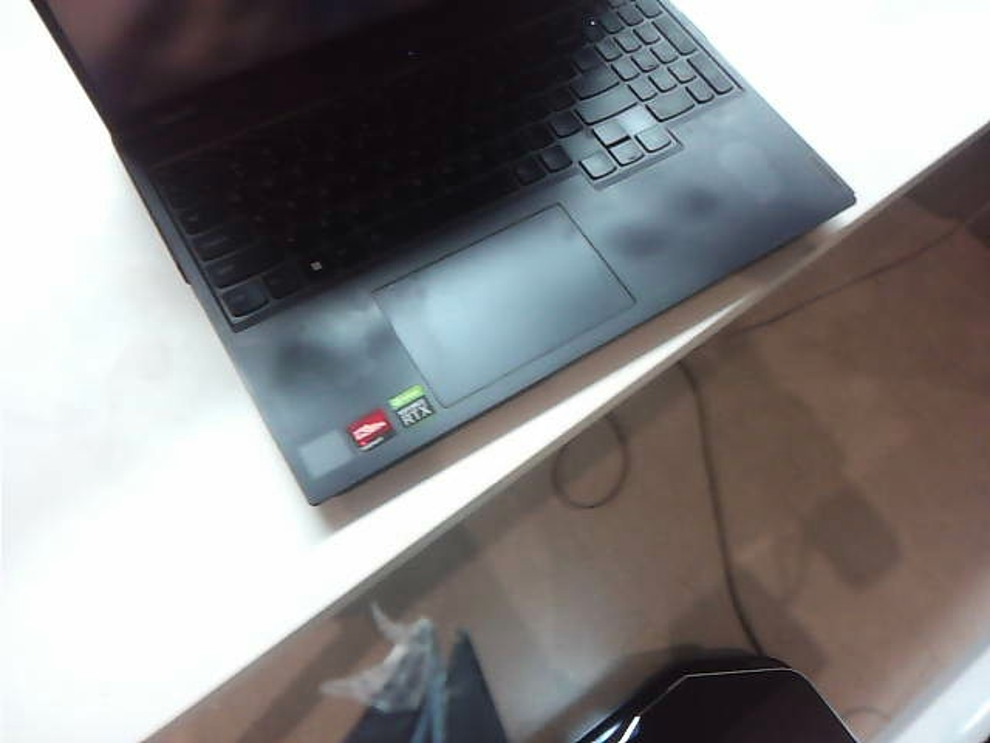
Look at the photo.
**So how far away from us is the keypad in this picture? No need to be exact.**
approximately 45 cm

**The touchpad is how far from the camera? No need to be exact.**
approximately 37 cm

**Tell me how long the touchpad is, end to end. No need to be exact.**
approximately 12 cm

